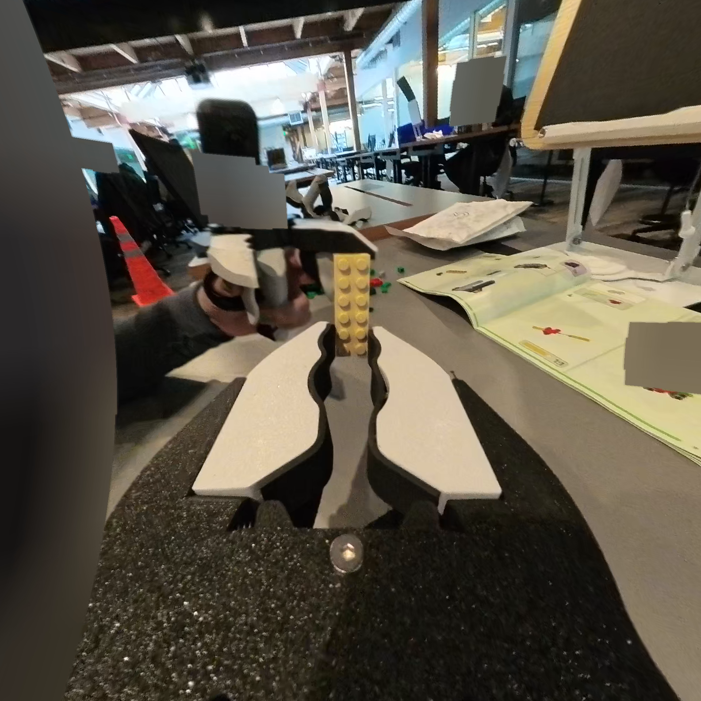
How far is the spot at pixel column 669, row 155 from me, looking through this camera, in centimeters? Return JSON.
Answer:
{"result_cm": 128.1}
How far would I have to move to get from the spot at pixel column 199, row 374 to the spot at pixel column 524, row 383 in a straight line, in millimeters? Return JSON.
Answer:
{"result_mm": 340}
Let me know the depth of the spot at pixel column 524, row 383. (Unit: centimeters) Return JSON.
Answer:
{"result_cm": 25.5}
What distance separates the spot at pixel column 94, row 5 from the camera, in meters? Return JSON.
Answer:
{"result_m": 3.382}
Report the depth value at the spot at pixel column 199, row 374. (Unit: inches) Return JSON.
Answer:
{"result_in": 13.6}
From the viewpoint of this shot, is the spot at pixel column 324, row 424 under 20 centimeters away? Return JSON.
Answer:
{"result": true}
